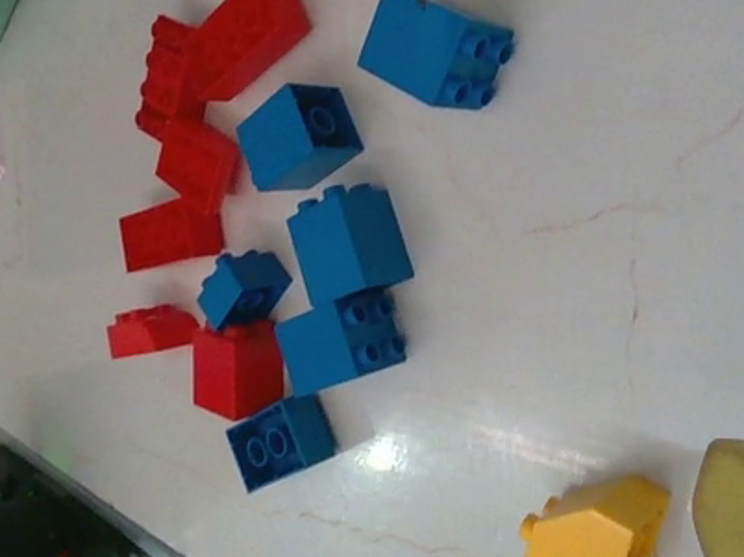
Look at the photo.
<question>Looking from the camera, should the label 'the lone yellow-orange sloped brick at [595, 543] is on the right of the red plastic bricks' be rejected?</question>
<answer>No</answer>
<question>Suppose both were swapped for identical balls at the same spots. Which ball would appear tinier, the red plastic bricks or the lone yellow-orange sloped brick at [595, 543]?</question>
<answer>The red plastic bricks</answer>
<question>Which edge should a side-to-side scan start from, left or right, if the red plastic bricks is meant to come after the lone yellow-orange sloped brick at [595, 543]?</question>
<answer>Right</answer>
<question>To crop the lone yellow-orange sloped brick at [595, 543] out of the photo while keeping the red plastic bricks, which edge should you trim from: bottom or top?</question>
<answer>Bottom</answer>
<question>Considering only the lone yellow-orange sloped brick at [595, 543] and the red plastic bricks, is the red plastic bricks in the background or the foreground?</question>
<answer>The background</answer>
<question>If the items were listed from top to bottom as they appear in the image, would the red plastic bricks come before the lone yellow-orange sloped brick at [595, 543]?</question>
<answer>Yes</answer>
